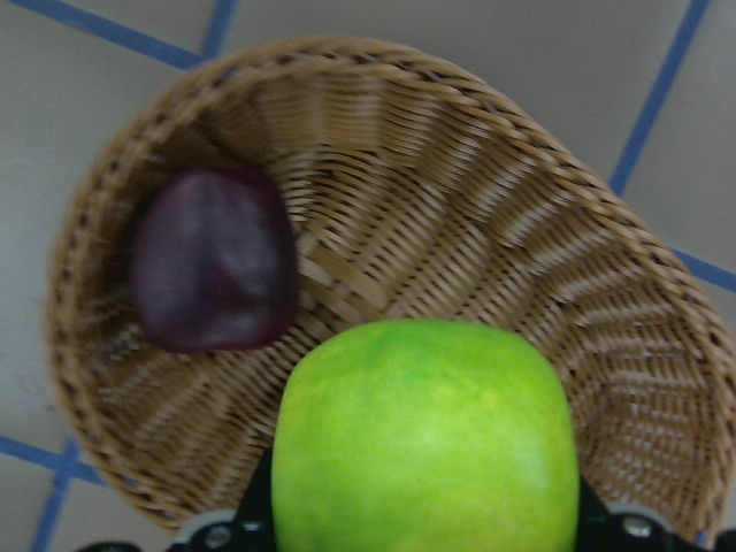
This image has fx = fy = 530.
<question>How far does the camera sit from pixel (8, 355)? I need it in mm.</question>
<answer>about 297 millimetres</answer>
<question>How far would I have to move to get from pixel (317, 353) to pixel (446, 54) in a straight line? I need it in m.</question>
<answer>about 0.202 metres</answer>
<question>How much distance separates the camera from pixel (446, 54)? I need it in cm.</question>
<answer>about 28.6 centimetres</answer>
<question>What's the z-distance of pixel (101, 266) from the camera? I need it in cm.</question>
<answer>about 23.6 centimetres</answer>
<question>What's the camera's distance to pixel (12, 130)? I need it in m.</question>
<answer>about 0.278 metres</answer>
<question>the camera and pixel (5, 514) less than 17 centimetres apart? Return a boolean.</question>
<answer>false</answer>
